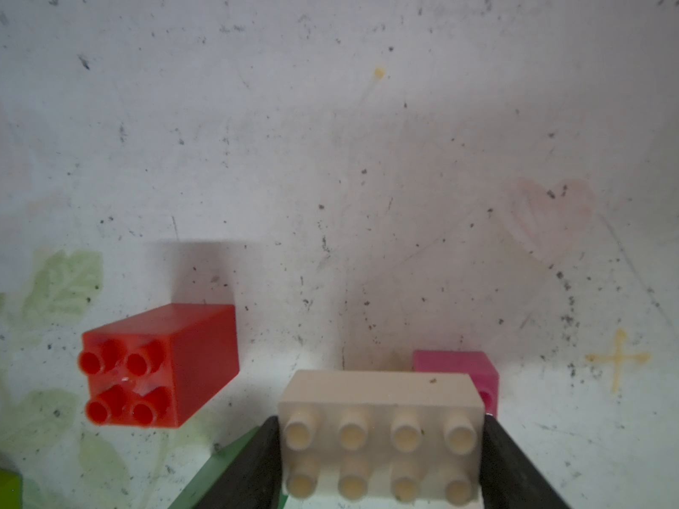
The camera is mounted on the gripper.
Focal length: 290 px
### How far laterally do the gripper fingers have to travel to be aligned with the small glossy pink brick at <432, 361> (cm)?
2.1 right

### how much further does the gripper need to advance to be level with the small glossy pink brick at <432, 361>
Use cm.
2.7

